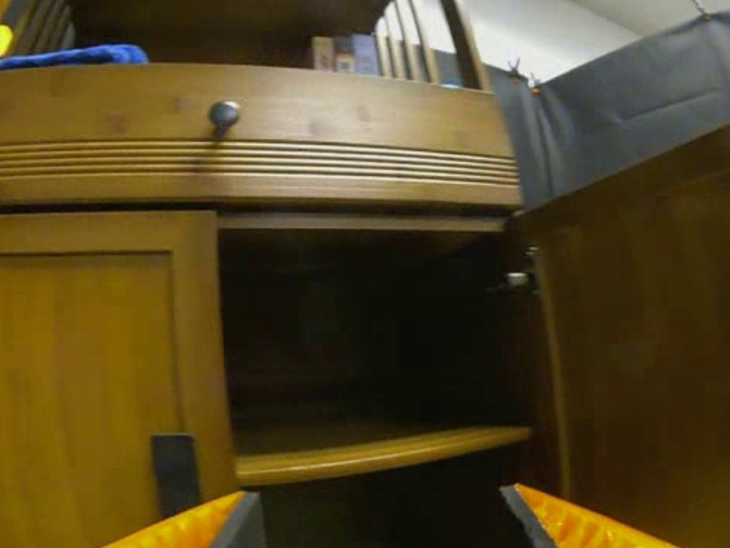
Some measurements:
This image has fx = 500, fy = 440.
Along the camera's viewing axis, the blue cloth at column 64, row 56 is 39.4 cm out.
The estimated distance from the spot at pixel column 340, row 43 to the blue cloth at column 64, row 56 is 50.5 cm.
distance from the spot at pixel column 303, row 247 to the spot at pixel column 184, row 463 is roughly 26.2 cm
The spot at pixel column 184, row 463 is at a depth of 30.1 cm.
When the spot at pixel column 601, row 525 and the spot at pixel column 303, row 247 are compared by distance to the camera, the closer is the spot at pixel column 601, row 525.
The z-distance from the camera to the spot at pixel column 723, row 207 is 25.9 cm.
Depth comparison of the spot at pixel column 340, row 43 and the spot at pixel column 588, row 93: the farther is the spot at pixel column 588, row 93.
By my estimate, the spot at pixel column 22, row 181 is 32.1 cm from the camera.
